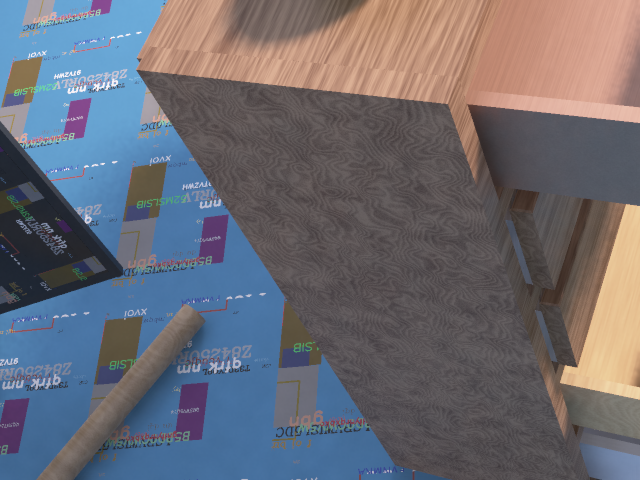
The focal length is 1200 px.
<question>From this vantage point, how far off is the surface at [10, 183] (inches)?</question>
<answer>36.0</answer>
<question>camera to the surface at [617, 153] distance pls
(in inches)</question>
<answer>20.8</answer>
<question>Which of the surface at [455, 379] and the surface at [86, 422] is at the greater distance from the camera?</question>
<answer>surface at [86, 422]</answer>
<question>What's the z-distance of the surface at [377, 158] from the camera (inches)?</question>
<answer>22.0</answer>
